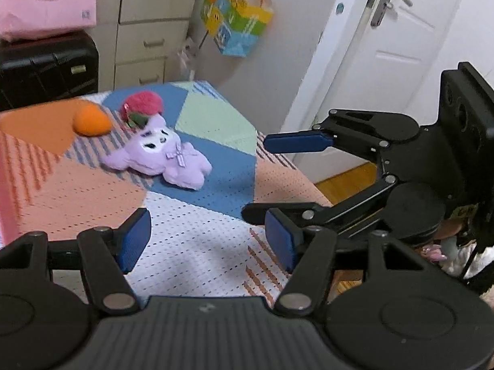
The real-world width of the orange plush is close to 4.5 cm.
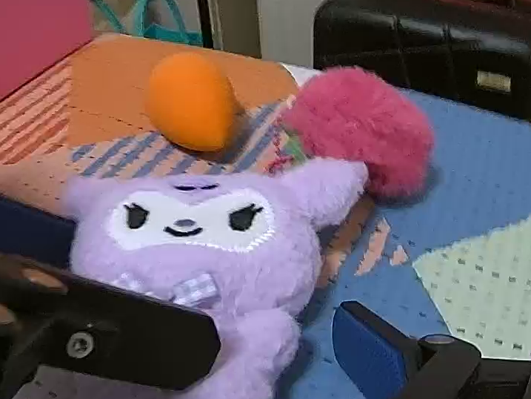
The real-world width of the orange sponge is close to 4.2 cm.
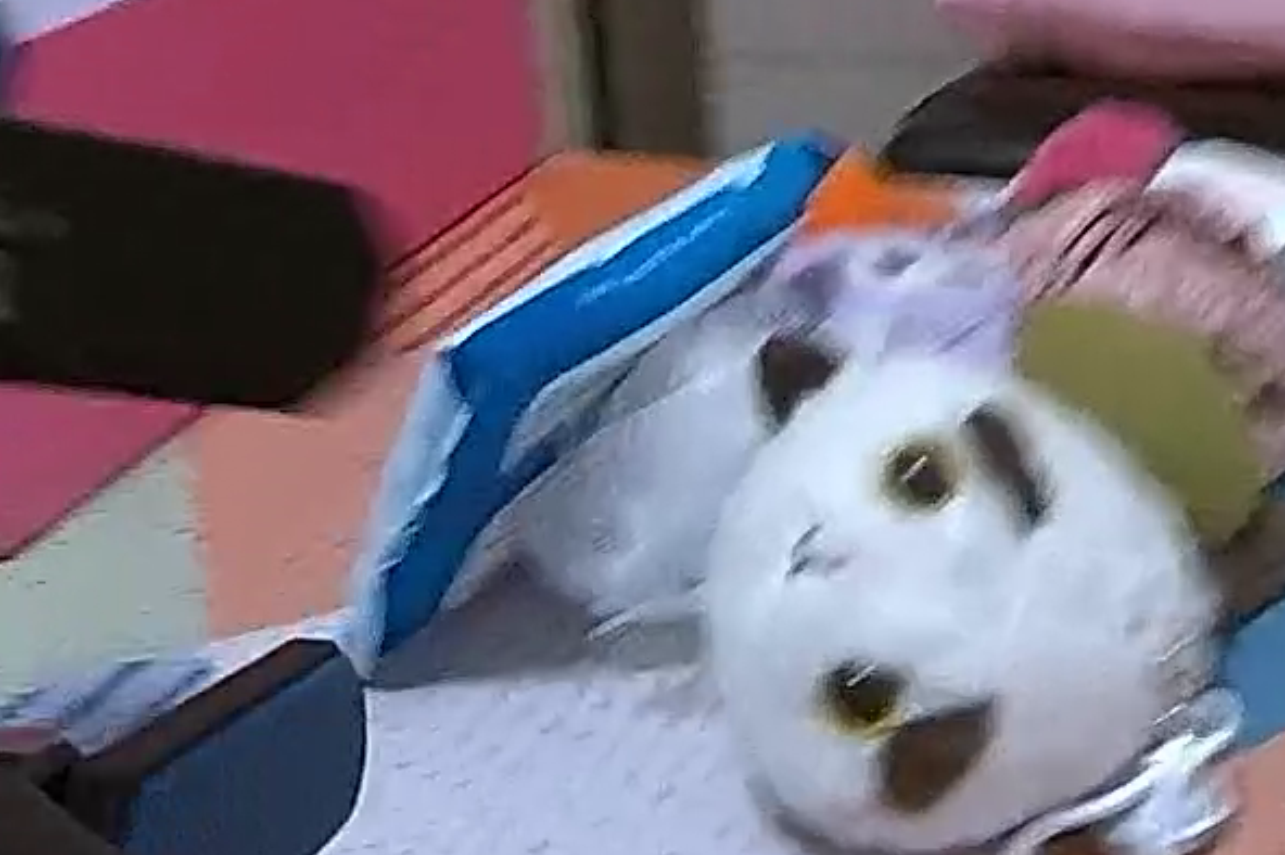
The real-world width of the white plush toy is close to 7.8 cm.
